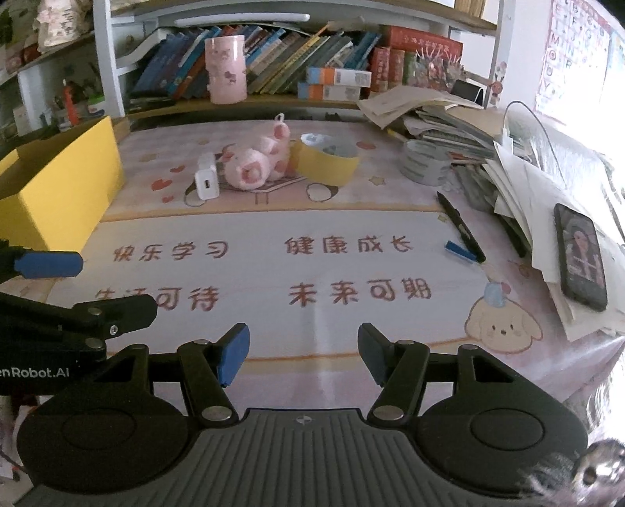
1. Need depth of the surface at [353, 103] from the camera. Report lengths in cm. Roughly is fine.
It's about 60 centimetres away.
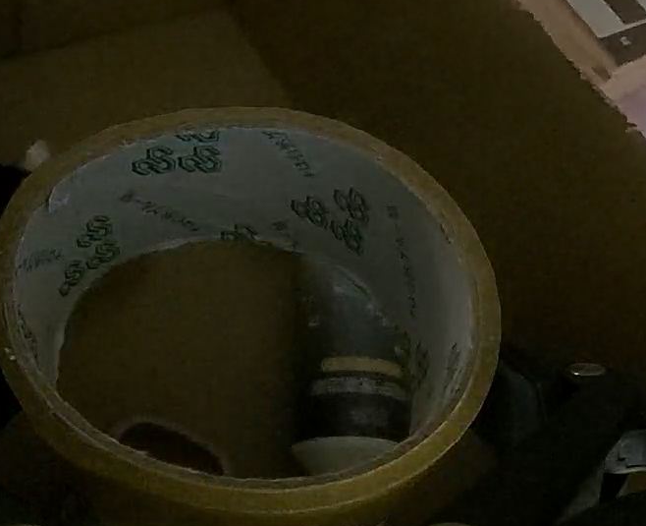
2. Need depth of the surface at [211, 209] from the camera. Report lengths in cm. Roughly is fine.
It's about 14 centimetres away.
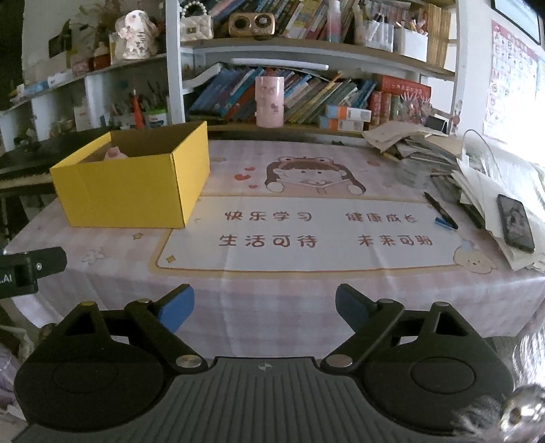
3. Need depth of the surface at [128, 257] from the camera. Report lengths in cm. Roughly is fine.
It's about 31 centimetres away.
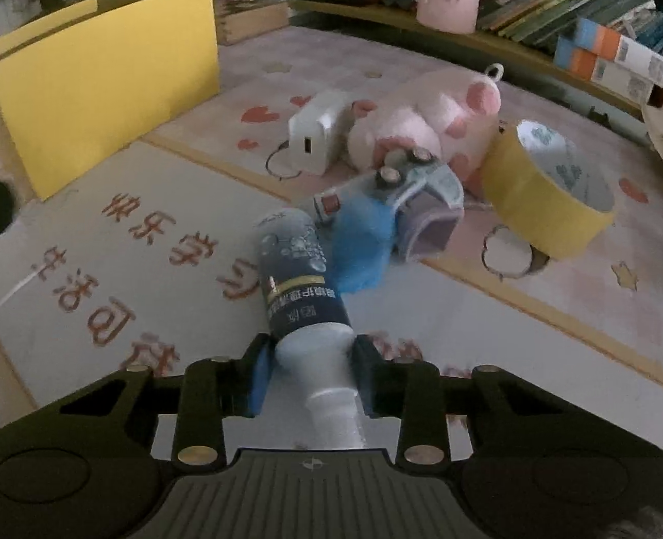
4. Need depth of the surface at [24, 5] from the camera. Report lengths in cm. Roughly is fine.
It's about 137 centimetres away.
